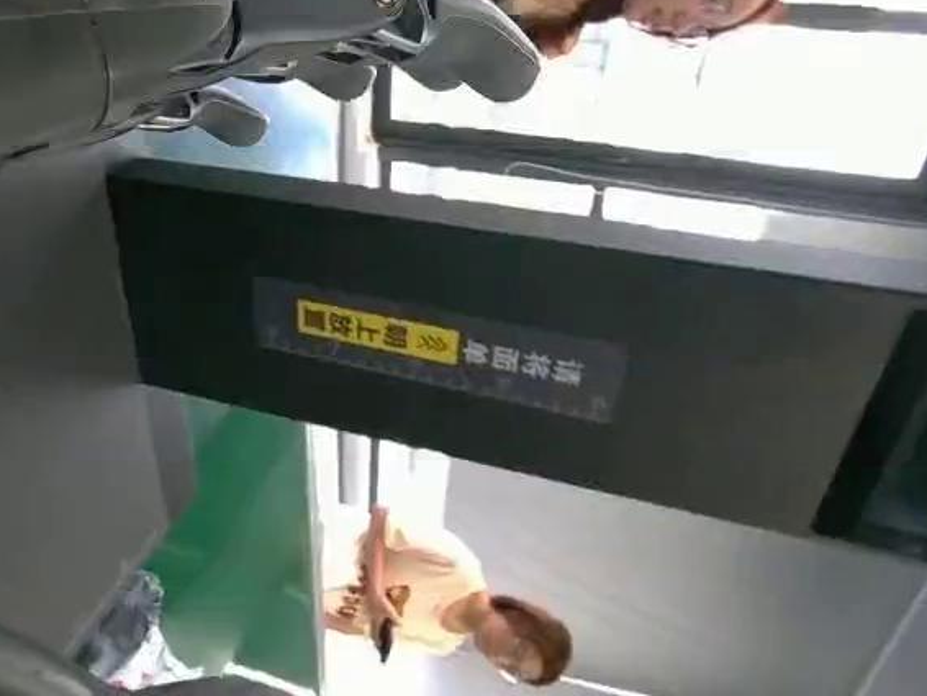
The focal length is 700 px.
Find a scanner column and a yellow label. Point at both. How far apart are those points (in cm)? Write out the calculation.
Scanner column: at (574, 352), depth ≈ 34.4 cm
Yellow label: at (379, 333), depth ≈ 37.8 cm
Difference in the image plane ≈ 9.5 cm
Depth difference = 37.8 − 34.4 = 3.4 cm
Straight-line distance = √(difference in the image plane² + depth difference²) = √(9.5² + 3.4²) = 10.1 cm
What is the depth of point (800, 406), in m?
0.314
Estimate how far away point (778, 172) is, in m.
1.976
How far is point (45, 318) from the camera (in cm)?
36.3
